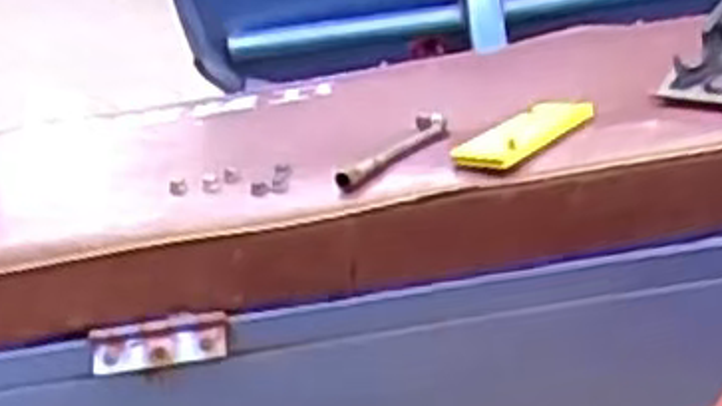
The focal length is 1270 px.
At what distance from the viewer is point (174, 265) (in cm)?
68.9

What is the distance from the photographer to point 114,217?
721mm

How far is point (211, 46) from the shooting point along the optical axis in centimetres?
135.8

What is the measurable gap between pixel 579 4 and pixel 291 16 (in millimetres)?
310

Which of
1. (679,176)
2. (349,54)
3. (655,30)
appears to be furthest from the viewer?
(349,54)

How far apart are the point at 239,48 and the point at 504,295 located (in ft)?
2.45

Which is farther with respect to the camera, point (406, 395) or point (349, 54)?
point (349, 54)

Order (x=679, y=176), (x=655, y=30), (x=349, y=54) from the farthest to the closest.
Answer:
1. (x=349, y=54)
2. (x=655, y=30)
3. (x=679, y=176)

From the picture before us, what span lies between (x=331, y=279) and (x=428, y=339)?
0.06 metres

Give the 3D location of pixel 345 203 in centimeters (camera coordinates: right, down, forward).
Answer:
(-0.8, 0.0, 67.8)

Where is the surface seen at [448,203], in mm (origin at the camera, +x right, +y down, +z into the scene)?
(46, 1, 672)

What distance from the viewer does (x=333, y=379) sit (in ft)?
2.33

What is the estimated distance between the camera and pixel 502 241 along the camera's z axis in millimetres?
672

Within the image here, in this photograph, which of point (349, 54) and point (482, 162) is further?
point (349, 54)

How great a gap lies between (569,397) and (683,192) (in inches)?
5.42

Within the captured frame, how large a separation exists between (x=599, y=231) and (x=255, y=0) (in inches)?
29.39

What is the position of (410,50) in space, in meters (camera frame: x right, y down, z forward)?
(0.054, -0.166, 1.374)

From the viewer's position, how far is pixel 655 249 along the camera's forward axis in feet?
2.20

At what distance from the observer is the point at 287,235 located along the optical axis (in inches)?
26.67

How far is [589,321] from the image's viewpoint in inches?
27.24

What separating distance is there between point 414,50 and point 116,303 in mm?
731

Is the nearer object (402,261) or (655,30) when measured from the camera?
(402,261)

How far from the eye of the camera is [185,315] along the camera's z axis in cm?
69.7
